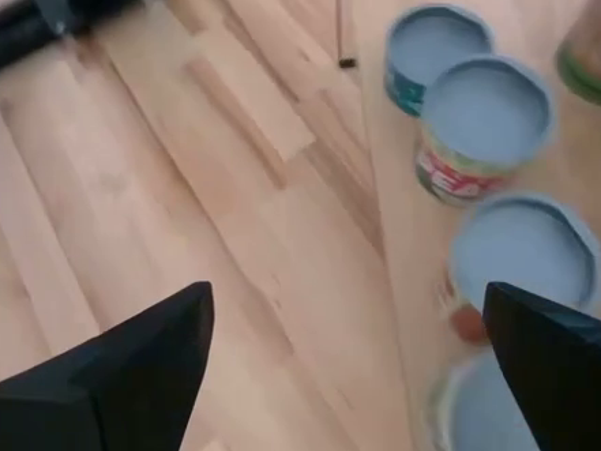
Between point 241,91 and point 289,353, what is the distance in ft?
0.930

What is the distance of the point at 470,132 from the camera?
0.217m

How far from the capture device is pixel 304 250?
0.416 m

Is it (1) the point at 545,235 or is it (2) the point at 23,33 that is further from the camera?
(2) the point at 23,33

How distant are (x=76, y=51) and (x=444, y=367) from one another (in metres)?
0.542

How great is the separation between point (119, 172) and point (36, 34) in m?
0.219

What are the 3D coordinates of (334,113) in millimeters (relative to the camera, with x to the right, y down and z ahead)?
(36, -118, 465)

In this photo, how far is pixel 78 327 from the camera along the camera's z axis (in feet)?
1.358

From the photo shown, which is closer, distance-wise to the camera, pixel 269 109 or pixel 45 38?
pixel 269 109

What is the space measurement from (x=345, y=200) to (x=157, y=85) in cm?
25.8

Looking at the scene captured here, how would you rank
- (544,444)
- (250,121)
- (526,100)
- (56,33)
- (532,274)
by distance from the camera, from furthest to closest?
(56,33), (250,121), (526,100), (532,274), (544,444)

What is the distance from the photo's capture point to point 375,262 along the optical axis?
404 millimetres

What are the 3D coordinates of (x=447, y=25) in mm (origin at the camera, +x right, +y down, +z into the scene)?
(92, -125, 271)

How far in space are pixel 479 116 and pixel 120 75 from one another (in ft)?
1.433

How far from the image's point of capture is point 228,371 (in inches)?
15.14

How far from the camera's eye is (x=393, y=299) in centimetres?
24.5

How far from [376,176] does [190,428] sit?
26.3cm

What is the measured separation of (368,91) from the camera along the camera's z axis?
0.297 metres

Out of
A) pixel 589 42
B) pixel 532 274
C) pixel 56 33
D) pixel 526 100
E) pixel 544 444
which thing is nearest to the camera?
pixel 544 444

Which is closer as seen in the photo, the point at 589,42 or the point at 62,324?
the point at 589,42

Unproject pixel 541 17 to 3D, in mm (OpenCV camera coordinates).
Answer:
(171, -147, 303)

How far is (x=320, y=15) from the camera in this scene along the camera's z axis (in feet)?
1.689

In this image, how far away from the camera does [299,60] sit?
495mm
